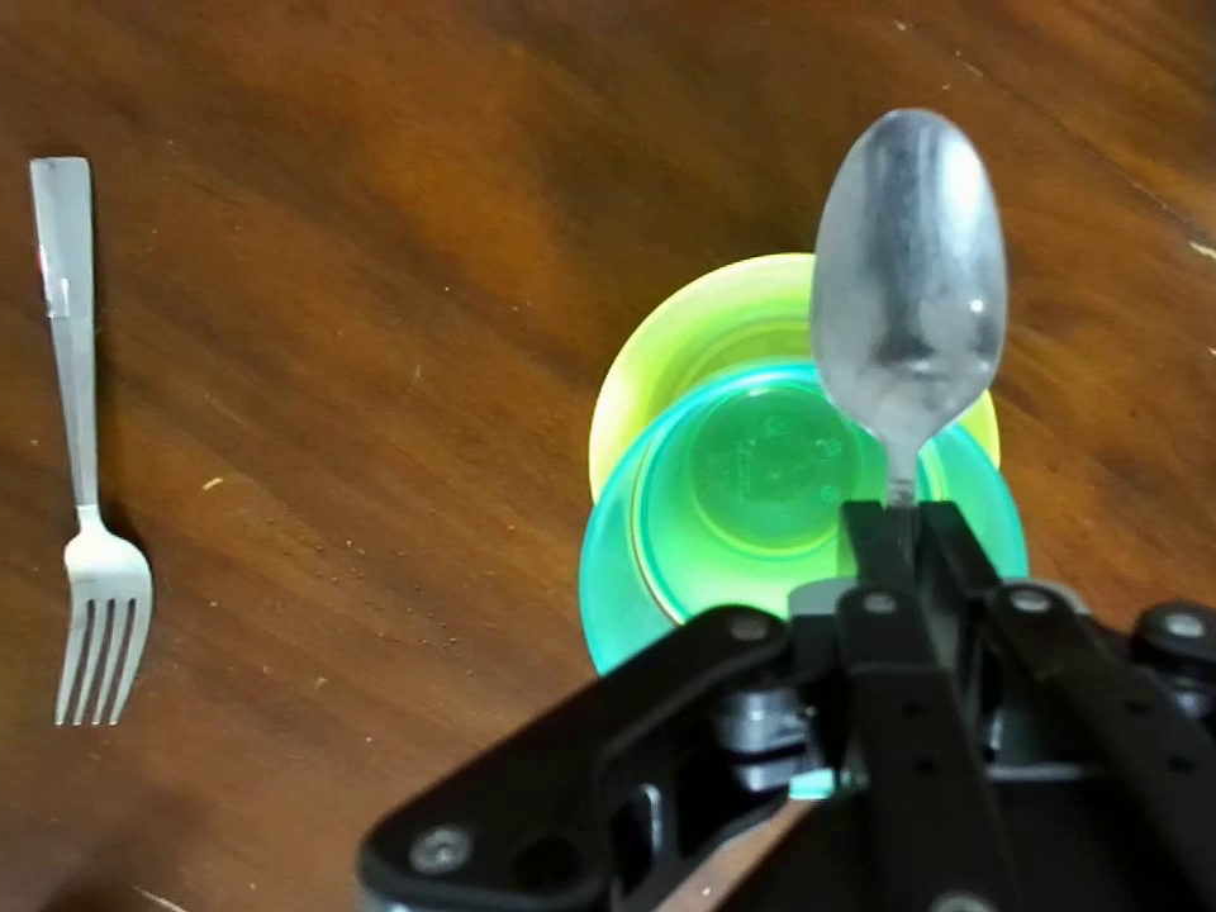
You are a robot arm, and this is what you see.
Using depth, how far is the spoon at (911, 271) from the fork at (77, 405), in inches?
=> About 11.5 inches
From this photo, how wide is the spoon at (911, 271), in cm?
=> About 3.5 centimetres
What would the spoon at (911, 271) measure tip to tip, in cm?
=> About 6.9 centimetres
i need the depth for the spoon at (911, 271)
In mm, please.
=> About 159 millimetres
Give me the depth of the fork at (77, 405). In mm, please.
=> About 310 millimetres
